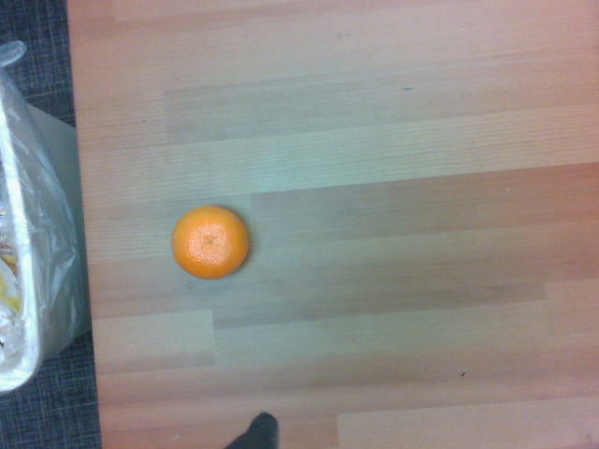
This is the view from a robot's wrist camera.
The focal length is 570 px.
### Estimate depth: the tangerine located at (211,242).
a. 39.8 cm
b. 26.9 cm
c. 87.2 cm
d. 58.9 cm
a

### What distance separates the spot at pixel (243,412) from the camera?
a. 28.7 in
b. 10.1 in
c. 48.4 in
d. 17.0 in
d

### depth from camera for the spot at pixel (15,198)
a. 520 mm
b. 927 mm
a

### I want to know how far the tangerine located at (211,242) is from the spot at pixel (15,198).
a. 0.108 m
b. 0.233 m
b

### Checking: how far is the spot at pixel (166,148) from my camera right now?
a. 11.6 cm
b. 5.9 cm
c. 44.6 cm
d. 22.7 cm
c

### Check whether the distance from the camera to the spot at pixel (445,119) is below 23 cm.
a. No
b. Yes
a

